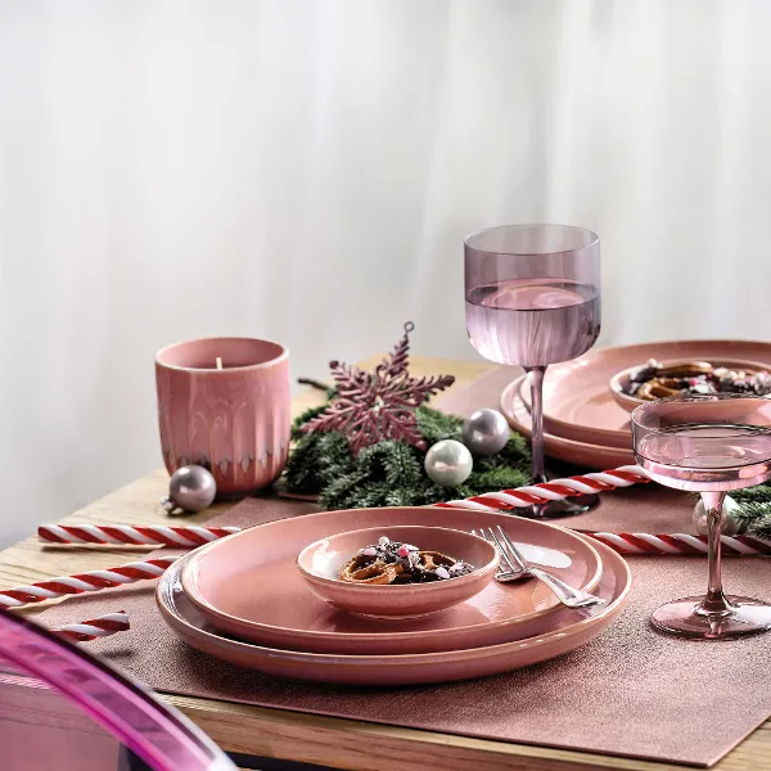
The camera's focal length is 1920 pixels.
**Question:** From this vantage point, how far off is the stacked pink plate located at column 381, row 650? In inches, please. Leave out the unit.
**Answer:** 41.4

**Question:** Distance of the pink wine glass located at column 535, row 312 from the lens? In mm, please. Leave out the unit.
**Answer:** 1318

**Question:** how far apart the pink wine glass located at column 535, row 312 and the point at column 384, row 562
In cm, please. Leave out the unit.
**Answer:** 27.2

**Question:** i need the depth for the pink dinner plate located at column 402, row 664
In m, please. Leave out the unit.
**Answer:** 1.032

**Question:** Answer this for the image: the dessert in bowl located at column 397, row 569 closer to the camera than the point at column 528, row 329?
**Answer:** yes

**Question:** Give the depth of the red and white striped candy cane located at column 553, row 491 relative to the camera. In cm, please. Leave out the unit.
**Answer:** 130.8

